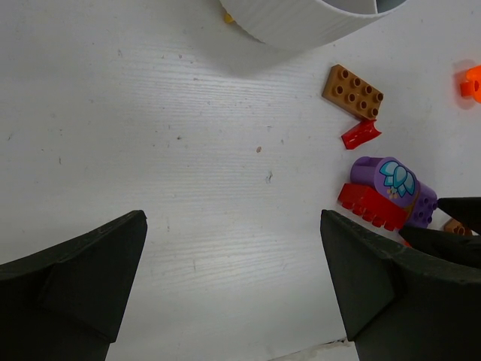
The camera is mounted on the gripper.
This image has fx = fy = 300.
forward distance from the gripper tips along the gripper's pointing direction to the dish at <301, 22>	0.11 metres
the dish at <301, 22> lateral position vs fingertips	right by 0.04 metres
